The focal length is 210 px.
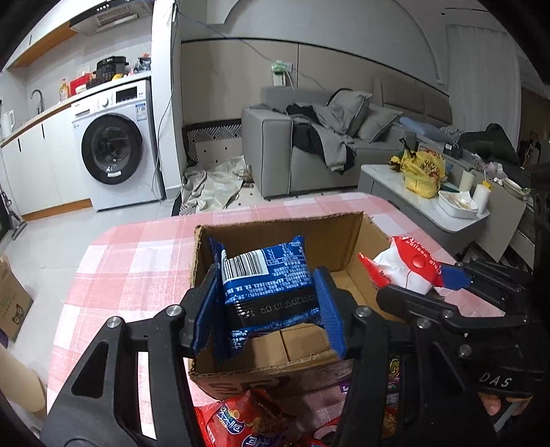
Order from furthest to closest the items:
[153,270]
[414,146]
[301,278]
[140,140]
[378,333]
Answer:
[414,146] → [140,140] → [153,270] → [301,278] → [378,333]

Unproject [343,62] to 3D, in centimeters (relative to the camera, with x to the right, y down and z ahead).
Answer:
(93.7, -216.2, 217.1)

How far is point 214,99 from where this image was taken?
2.068 metres

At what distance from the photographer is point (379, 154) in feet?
6.738

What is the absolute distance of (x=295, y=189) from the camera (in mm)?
2050

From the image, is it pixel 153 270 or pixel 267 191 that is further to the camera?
pixel 267 191

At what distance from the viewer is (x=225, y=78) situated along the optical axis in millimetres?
1960

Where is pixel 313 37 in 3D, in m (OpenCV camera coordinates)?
(0.491, -2.263, 1.836)

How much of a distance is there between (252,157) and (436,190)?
169.7 cm

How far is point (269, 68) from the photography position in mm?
2027

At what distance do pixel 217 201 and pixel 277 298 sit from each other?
1.857 m

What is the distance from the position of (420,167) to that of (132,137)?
7.587ft

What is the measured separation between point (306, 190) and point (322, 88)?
1461 mm

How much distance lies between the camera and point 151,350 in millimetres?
53

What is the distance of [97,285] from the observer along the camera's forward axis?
0.354 metres

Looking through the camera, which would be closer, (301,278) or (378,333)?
(378,333)

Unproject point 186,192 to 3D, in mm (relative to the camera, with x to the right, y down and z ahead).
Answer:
(-877, -301, 1984)

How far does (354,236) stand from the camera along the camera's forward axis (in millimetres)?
353

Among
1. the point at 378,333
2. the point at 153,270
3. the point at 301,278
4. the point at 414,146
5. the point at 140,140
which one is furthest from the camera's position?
the point at 414,146

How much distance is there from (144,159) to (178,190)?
492 millimetres

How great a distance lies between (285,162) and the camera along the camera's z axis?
1.886 meters

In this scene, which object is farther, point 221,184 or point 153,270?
point 221,184

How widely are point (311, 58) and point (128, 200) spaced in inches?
106.48
